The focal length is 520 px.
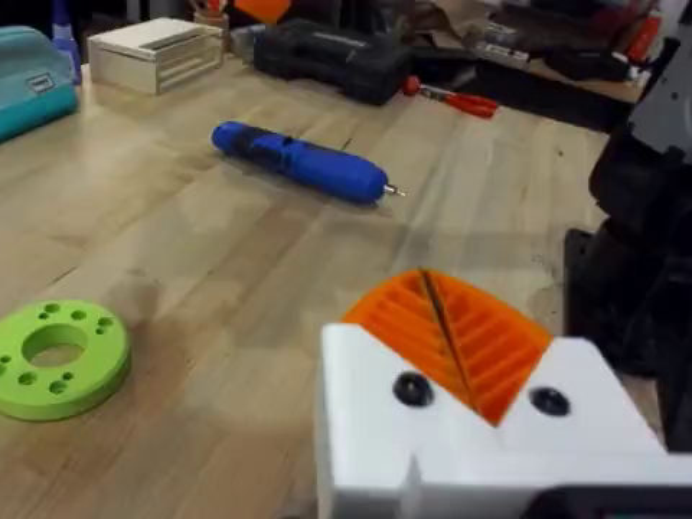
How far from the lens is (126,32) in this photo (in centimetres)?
73.6

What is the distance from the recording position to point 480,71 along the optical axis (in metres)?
1.158

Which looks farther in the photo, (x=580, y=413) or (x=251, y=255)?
(x=251, y=255)

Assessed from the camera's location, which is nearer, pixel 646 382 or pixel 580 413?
pixel 580 413

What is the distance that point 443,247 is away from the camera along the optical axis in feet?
1.768

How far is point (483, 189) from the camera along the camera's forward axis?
66.4 centimetres

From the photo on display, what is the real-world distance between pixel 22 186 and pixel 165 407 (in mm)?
302

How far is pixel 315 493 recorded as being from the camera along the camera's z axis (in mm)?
300

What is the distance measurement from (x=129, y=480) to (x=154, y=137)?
442 mm

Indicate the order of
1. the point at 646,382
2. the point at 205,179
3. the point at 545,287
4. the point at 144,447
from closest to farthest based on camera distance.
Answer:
the point at 144,447, the point at 646,382, the point at 545,287, the point at 205,179

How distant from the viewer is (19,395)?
0.940 ft

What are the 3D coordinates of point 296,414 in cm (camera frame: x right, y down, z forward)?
(-3.3, 10.1, 34.0)

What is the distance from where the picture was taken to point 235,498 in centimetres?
28.7

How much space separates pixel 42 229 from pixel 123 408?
21.1 centimetres

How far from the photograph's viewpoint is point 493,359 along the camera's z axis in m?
0.127

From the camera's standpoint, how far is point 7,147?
1.752 ft

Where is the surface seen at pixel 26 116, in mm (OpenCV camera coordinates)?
(-360, -162, 562)

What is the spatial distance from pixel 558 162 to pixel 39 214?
2.189 ft

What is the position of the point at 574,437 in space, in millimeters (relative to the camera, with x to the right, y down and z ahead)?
(45, 35, 108)

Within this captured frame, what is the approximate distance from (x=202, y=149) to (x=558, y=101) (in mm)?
776

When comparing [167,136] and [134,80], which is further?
[134,80]

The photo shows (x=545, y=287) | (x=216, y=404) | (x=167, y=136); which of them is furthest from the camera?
(x=167, y=136)

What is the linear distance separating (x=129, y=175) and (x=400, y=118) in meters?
0.428
